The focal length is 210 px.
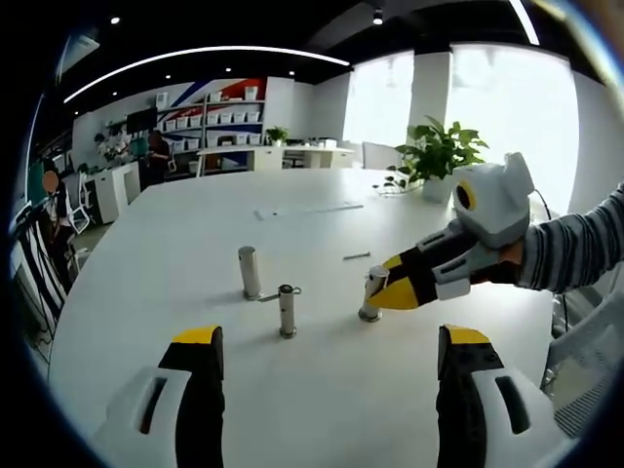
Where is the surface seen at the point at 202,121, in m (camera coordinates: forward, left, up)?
(3.644, 2.896, 2.752)

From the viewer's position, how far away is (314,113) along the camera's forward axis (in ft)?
16.054

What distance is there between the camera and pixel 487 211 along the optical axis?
0.422 feet

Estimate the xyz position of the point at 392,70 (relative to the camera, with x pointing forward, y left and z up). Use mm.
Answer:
(2580, -1164, 2927)

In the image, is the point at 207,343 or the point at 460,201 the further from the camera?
the point at 460,201

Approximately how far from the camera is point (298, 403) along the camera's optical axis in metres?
0.132

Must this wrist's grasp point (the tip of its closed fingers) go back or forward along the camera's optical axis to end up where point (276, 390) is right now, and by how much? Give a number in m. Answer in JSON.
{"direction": "forward", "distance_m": 0.024}

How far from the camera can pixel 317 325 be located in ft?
0.702

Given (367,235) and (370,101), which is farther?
(370,101)

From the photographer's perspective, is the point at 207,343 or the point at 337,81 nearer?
the point at 207,343

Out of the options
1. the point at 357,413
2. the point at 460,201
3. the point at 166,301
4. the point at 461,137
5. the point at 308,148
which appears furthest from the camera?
the point at 308,148

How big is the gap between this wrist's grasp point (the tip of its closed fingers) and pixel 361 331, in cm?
10.9

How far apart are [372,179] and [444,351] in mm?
1002

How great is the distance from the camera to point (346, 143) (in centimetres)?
406.9

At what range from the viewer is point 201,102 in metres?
3.561

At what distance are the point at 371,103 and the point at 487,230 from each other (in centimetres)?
403.2

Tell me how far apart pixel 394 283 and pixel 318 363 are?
0.105 m

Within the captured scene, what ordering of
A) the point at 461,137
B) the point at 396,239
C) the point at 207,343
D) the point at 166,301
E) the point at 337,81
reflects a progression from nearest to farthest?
the point at 207,343 < the point at 166,301 < the point at 396,239 < the point at 461,137 < the point at 337,81

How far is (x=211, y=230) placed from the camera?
1.247 ft

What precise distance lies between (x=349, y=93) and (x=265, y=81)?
2.305m

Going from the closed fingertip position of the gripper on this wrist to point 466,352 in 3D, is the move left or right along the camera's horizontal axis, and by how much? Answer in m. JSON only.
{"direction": "right", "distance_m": 0.059}

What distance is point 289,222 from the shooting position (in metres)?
0.444

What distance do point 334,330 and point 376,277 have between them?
0.077 metres

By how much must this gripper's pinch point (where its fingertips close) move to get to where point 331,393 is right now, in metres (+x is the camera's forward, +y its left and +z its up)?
(0.028, -0.002, -0.076)

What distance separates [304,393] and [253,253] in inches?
5.90

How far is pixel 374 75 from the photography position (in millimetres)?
2943

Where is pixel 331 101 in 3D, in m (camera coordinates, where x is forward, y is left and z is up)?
(4.190, -0.152, 3.282)
